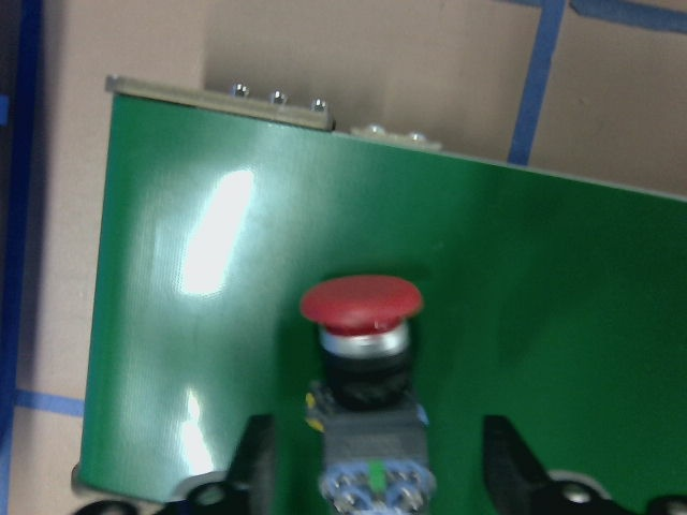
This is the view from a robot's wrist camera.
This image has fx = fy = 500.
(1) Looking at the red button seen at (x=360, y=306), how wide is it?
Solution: 0.021 m
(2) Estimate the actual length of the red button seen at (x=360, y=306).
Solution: 0.043 m
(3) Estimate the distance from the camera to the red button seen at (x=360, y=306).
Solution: 0.166 m
